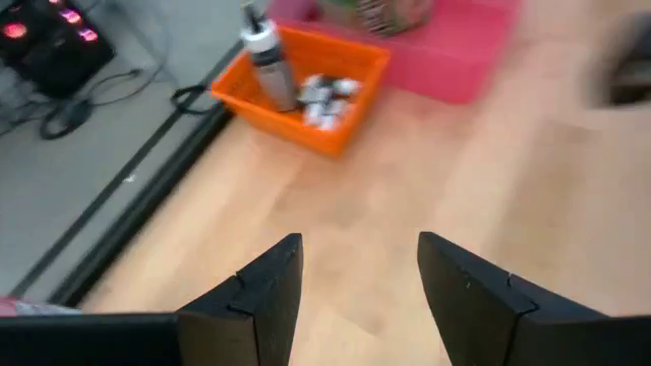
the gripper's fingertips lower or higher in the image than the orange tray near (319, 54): lower
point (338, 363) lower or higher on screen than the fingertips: lower
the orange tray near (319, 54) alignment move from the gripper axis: left: 20 millimeters / up: 69 millimeters
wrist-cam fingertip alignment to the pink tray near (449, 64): right: 100 millimeters / up: 58 millimeters
